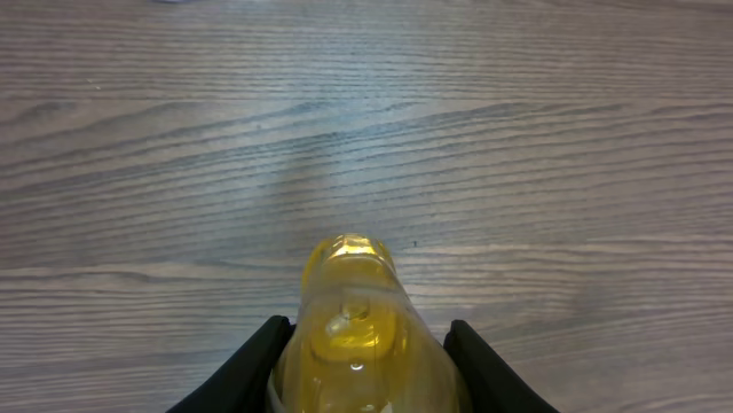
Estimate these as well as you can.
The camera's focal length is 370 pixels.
more distant: the spot at pixel (707, 376) or the spot at pixel (101, 382)	The spot at pixel (707, 376)
measured depth of the spot at pixel (284, 172)	29.0cm
camera range to the spot at pixel (223, 240)	28.8cm
lens-to-spot at pixel (711, 185) distance	34.9cm
depth reading for the spot at pixel (458, 318)	32.5cm
lens-to-spot at pixel (627, 322) distance	35.1cm
